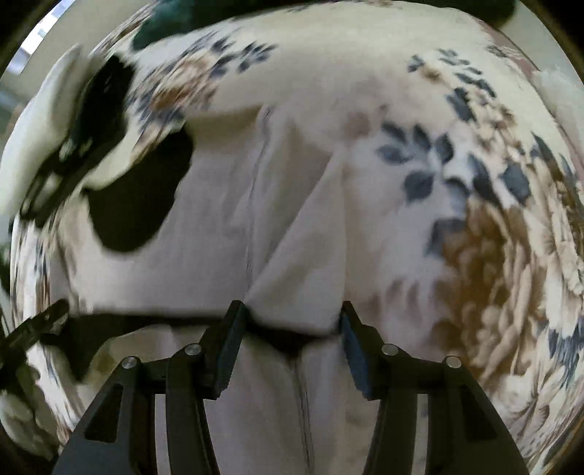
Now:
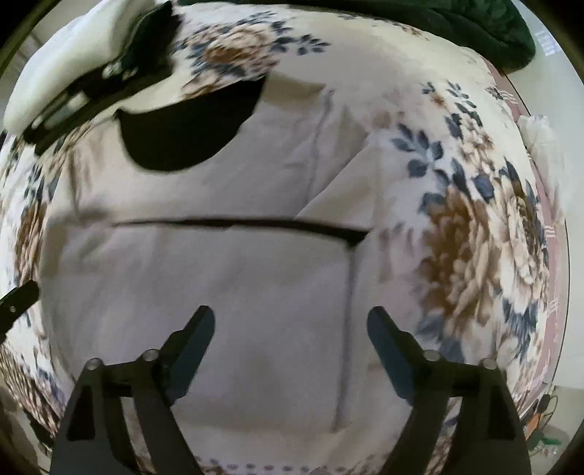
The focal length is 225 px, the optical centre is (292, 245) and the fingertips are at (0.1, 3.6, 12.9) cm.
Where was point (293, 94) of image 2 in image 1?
[226, 131]
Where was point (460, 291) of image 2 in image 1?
[492, 348]
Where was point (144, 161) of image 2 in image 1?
[108, 243]
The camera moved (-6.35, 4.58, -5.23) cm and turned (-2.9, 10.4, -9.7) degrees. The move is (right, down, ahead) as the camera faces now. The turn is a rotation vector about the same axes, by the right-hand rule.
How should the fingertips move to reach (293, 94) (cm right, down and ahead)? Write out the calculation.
Match in image 1: (226, 131)
Lens distortion: significant, but it mostly cancels in the depth
With the camera's turn undone = (226, 131) rotated by (2.9, -10.4, 9.7) degrees = (200, 94)
Shift in x = 200 - 293 = -93 px
Pixels from centre = 200 - 292 = -92 px
Depth = (focal length * move right - pixels from centre * move ahead) / shift = (225 * (-6.35) - (-92) * (-5.23)) / (-93) = (-1428.75 - 481.16) / (-93) = -1909.91 / (-93) = 20.5 cm
Right of the camera: about 0.1 cm
Down from the camera: about -16.4 cm
Offset = (right, down, depth) - fingertips = (0.1, -16.4, 20.5) - (0.1, 3.6, 12.9) = (0.0, -20.0, 7.6) cm
Between the fingers? no
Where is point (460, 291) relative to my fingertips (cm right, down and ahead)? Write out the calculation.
Match in image 1: (492, 348)
Lens distortion: too large to triangulate
Depth by eye: about 18.6 cm
Right of the camera: about 18.0 cm
Down from the camera: about 4.9 cm
Offset = (right, down, depth) - fingertips = (18.0, 4.9, 18.6) - (0.1, 3.6, 12.9) = (17.9, 1.3, 5.7) cm
Between the fingers? no
